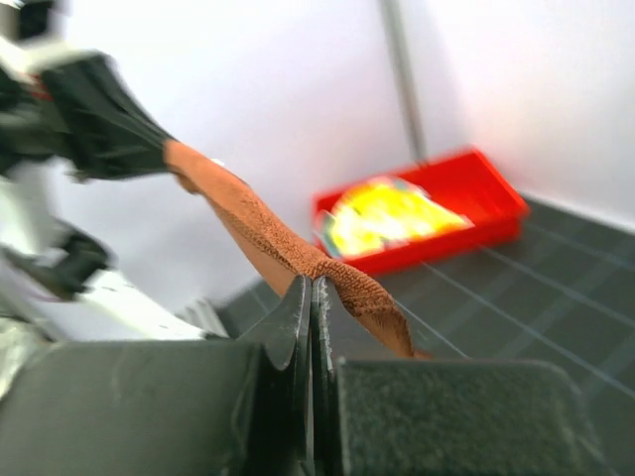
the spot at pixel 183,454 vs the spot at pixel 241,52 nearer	the spot at pixel 183,454
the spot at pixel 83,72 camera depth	0.310 m
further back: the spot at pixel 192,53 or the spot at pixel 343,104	the spot at pixel 343,104
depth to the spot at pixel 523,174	0.885 m
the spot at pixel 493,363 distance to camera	0.033 m
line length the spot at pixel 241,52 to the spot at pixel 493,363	0.889 m
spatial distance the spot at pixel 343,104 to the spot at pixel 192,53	0.376 m
